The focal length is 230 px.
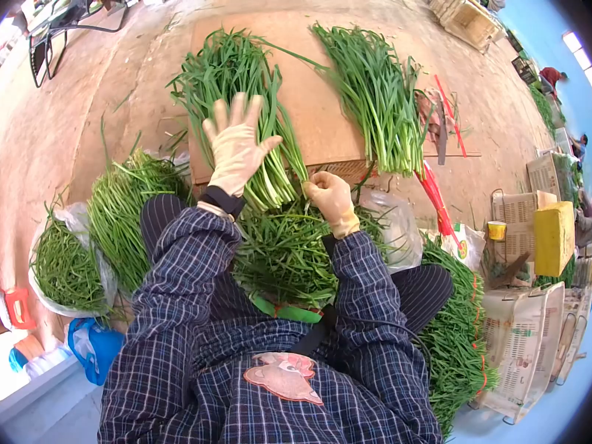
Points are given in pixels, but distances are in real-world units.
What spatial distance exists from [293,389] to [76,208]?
988 mm

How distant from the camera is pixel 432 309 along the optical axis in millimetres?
408

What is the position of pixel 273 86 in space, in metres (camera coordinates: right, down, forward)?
(-0.049, -0.320, 0.464)

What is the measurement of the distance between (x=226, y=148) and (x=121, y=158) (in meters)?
0.794

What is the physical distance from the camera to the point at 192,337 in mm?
255

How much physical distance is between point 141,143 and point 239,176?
78.8 cm

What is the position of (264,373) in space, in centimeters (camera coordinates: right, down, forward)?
(-3.3, 16.8, 20.8)

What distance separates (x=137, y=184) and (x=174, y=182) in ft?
0.452

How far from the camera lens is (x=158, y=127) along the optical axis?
802 millimetres

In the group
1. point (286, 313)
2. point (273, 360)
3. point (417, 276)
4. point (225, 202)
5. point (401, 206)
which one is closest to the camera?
point (273, 360)

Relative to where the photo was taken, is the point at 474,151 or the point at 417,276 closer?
the point at 417,276

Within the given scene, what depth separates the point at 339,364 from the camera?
0.361m

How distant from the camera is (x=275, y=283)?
60.1 cm

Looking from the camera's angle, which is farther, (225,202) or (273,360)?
(225,202)

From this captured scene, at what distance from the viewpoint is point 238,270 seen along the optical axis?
682mm

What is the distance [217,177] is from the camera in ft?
1.111

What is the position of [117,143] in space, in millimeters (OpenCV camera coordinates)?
(-820, -373, 764)

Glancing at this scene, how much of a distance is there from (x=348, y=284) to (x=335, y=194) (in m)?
0.158

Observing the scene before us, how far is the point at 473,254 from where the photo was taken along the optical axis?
1.026 m

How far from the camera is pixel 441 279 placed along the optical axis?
0.423 meters

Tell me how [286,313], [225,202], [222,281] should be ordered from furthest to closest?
[286,313] → [222,281] → [225,202]

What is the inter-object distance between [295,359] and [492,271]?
1.575 meters
